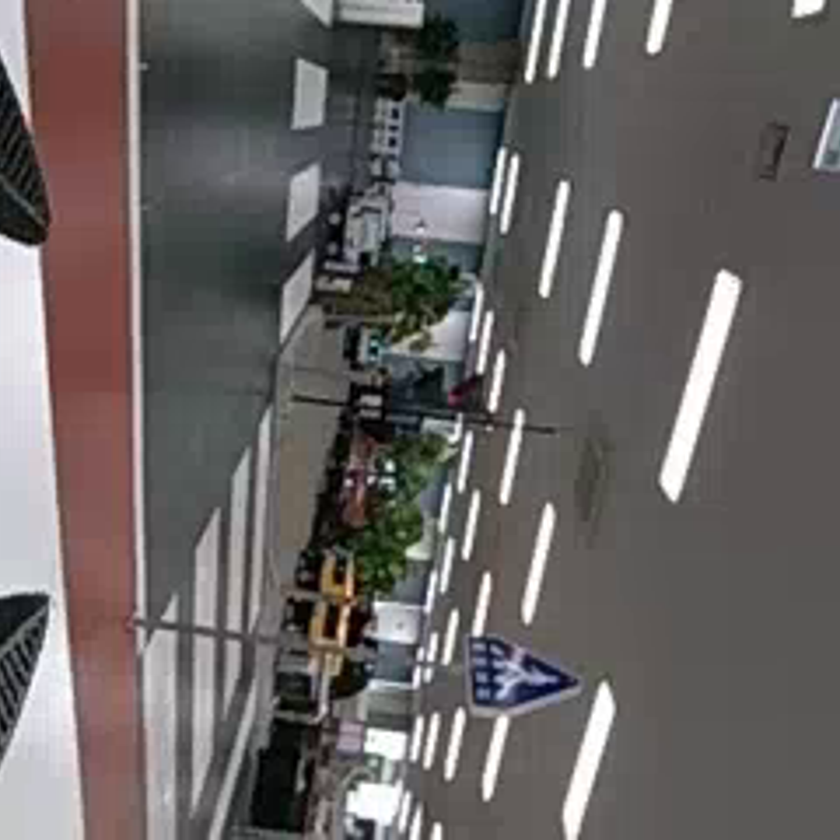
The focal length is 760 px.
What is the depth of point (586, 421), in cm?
633.9
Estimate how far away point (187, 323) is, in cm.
395.1
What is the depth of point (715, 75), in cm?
441.0
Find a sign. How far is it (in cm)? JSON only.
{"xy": [519, 684], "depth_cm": 322.2}
